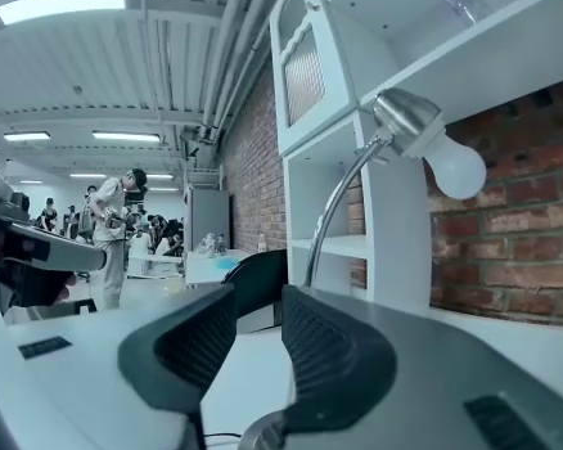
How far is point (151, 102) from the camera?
2.152 m

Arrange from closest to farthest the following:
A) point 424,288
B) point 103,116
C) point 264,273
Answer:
point 424,288 < point 264,273 < point 103,116

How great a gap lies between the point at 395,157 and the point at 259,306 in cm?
53.5

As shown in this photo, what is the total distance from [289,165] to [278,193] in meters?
0.755

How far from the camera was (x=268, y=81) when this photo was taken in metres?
1.329

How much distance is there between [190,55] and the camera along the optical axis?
1.482 meters

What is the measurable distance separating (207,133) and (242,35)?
1.912 meters

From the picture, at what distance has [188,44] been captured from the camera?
131.8 cm

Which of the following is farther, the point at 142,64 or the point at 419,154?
the point at 142,64

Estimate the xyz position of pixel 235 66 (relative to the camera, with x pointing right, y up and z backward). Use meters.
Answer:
(-0.394, 1.445, -1.386)

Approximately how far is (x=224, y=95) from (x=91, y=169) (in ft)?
11.652

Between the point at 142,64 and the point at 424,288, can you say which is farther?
the point at 142,64

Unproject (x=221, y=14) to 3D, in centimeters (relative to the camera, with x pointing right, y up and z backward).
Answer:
(-44.0, 166.3, -96.3)

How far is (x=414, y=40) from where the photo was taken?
1.066 feet

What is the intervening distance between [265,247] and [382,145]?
1352 mm

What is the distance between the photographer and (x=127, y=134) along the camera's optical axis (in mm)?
2395

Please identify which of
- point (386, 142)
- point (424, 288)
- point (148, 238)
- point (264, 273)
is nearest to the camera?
point (386, 142)

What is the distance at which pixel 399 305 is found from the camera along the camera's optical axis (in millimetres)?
344

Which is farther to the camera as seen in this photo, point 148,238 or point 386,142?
point 148,238

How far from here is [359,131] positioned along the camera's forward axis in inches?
11.87

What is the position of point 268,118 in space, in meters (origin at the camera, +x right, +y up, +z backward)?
(-0.095, 0.828, -1.374)

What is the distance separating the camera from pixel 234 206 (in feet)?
7.887

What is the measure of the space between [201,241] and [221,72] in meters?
1.906
